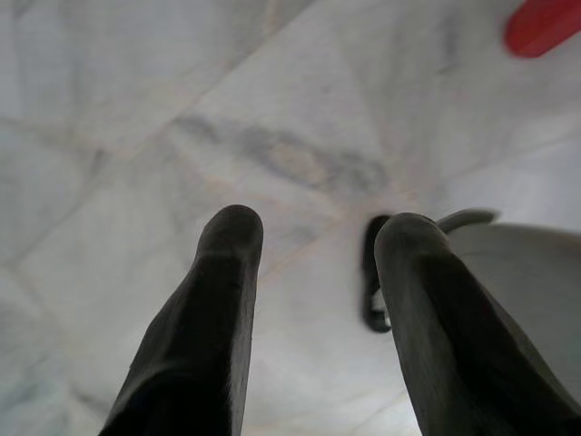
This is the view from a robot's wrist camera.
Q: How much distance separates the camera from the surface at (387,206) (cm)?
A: approx. 63.8 centimetres
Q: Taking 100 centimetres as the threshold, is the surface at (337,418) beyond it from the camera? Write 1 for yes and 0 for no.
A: 0
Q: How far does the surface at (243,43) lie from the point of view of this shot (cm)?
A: approx. 65.3 centimetres
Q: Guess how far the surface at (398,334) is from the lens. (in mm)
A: approx. 84 millimetres
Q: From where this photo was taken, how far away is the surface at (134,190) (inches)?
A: approx. 26.7 inches
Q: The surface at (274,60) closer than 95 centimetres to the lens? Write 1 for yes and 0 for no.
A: 1
